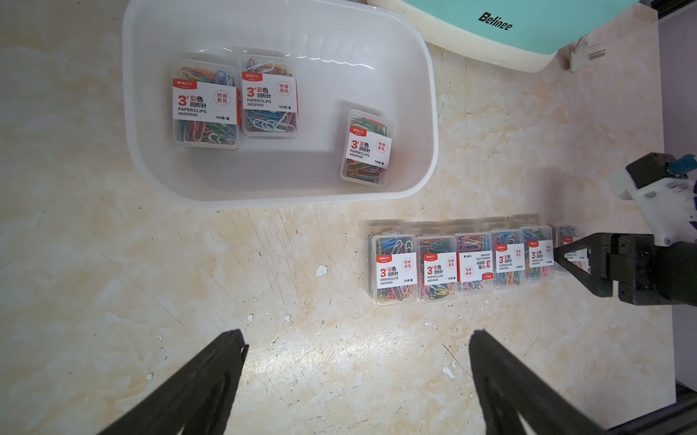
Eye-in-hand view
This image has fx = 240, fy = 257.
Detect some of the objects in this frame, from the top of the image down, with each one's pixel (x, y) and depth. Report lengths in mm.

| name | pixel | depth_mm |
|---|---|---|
| teal and white appliance | [526, 36] | 288 |
| white plastic bin | [346, 56] | 263 |

